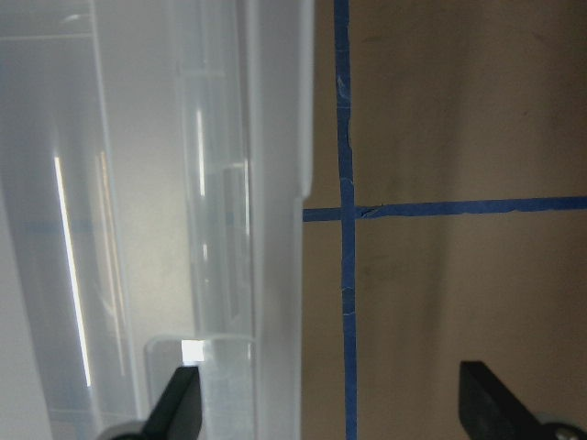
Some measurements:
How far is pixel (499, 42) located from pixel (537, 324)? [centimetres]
It comes to 21.6cm.
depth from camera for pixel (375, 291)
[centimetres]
Its depth is about 33.5cm.
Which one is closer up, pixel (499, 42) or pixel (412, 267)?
That's pixel (499, 42).
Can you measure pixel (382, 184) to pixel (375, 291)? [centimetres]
About 8.5cm, straight-line.
